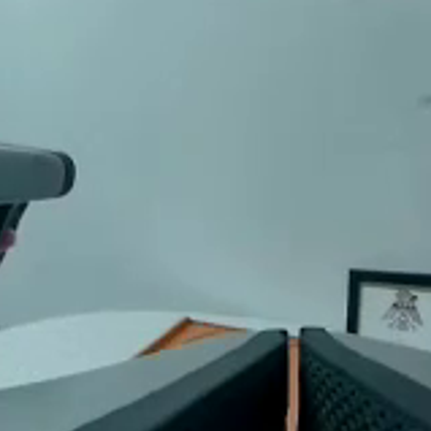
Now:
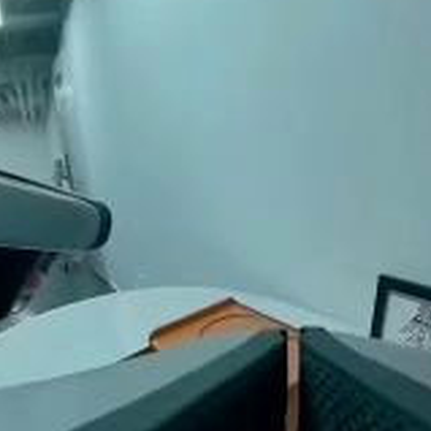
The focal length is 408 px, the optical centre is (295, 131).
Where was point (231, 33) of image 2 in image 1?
[151, 25]
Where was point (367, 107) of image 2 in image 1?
[338, 106]
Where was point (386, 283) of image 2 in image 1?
[358, 276]
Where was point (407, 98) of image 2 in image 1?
[387, 99]
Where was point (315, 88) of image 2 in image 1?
[271, 87]
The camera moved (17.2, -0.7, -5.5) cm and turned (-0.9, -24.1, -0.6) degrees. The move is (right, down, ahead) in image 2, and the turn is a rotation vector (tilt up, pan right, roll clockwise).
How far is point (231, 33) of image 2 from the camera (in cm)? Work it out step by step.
In image 1: (151, 25)
Lens distortion: too large to triangulate
Estimated depth ~ 76.4 cm
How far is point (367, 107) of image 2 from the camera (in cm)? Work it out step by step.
In image 1: (338, 106)
Lens distortion: small
Without the rotation = (338, 106) rotated by (0.9, 24.1, 0.6) degrees = (532, 97)
Shift in x = 532 - 367 = 165 px
Pixels from centre = 532 - 295 = 237 px
Depth = (focal length * move right - pixels from centre * move ahead) / shift = (408 * 17.2 - 237 * (-5.5)) / 165 = (7017.6 - (-1303.5)) / 165 = 8321.1 / 165 = 50.4 cm
